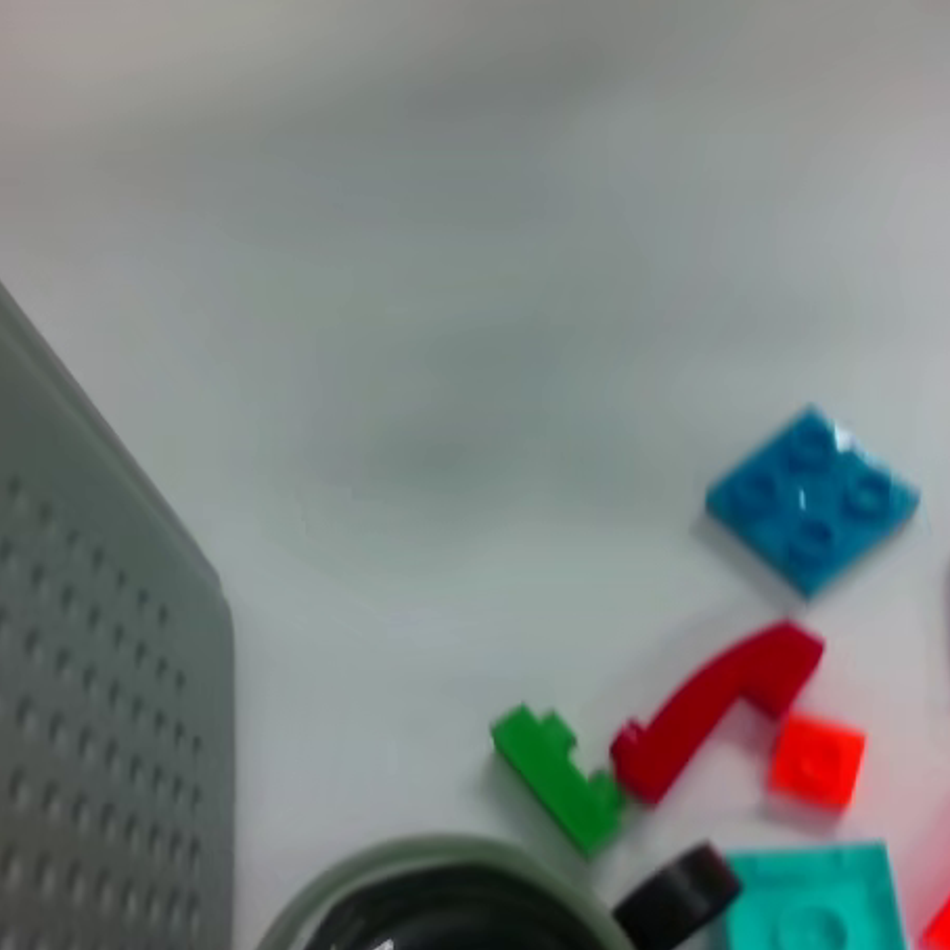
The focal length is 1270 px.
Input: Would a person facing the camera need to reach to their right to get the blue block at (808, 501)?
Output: no
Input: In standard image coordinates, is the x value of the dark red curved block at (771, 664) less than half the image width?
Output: no
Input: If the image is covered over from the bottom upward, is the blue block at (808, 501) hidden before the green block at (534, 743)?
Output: no
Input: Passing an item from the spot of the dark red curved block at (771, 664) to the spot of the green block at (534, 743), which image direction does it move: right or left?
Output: left
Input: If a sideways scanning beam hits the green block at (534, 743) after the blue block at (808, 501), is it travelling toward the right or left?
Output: left
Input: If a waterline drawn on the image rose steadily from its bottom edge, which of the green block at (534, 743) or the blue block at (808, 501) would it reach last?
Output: the blue block
